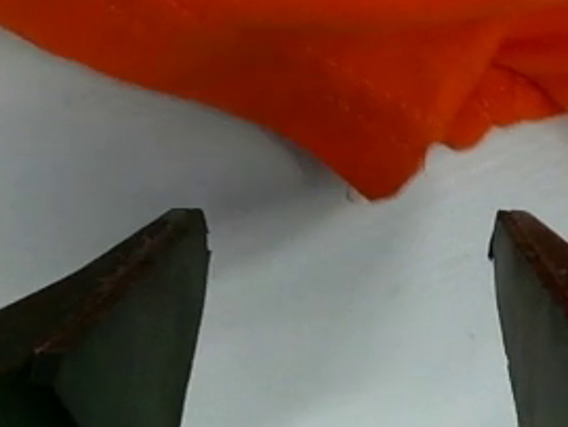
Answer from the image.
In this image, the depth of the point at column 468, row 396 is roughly 0.210 meters.
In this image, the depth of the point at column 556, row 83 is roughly 0.153 meters.
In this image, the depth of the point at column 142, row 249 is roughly 0.125 meters.
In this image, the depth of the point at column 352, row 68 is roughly 0.143 meters.
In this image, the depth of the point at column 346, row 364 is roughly 0.194 meters.
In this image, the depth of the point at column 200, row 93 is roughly 0.139 meters.
